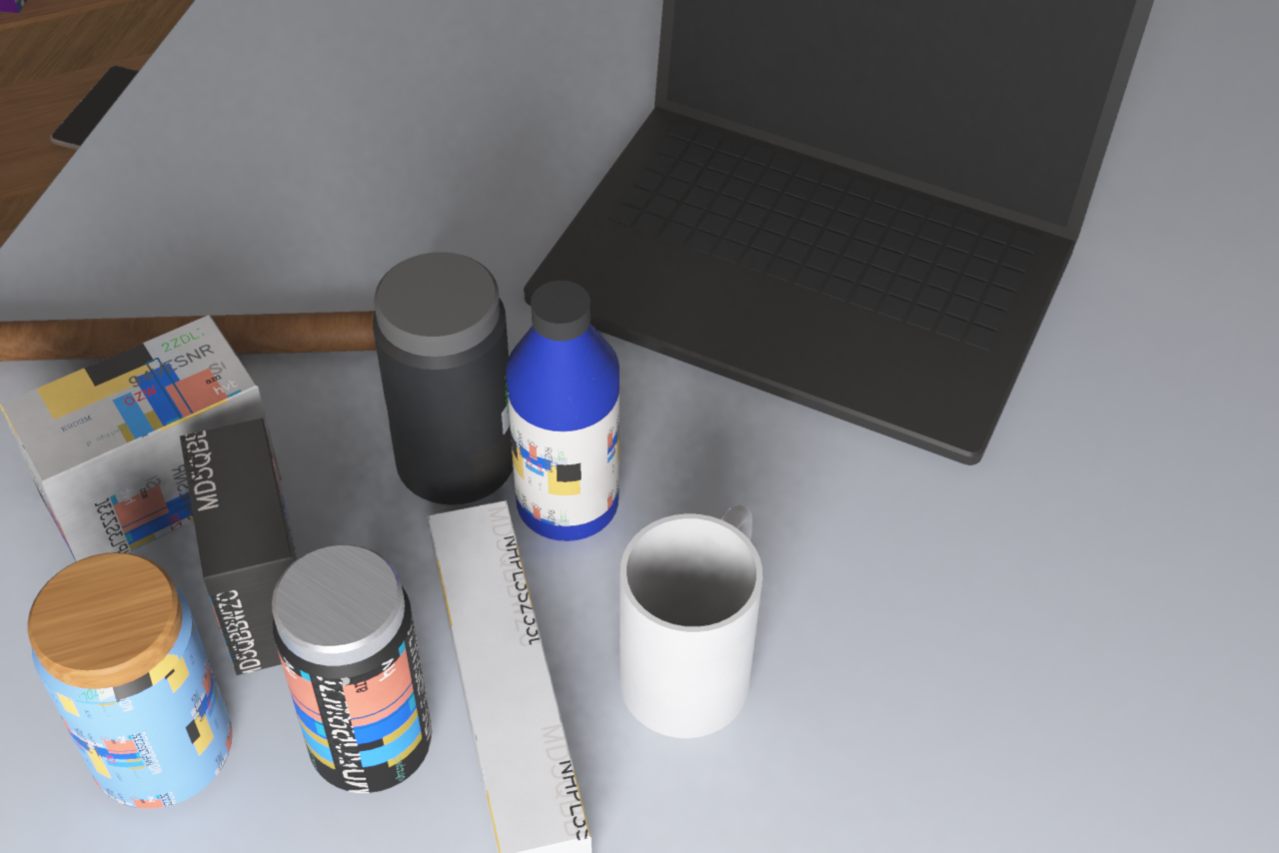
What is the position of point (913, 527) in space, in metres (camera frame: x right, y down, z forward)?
(0.158, 0.058, 0.948)

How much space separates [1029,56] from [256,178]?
0.52 meters

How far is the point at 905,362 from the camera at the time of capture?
1.01m

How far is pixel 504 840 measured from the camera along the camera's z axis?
0.78 metres

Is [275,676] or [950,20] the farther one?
[950,20]

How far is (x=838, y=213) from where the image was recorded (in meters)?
1.09

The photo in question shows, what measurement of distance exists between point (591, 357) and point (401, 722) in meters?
0.21

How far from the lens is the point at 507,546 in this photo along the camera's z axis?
89.1cm

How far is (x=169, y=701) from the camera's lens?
76.6 centimetres

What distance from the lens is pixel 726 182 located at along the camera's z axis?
111.3cm

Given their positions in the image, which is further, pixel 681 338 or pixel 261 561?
pixel 681 338

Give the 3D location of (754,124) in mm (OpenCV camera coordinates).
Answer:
(80, -208, 1134)

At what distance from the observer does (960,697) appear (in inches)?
34.57

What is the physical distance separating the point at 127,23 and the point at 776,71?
1.80 meters

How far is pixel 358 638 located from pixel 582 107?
1.823 ft

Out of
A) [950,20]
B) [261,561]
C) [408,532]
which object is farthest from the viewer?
[950,20]

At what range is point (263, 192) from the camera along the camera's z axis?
1.12m
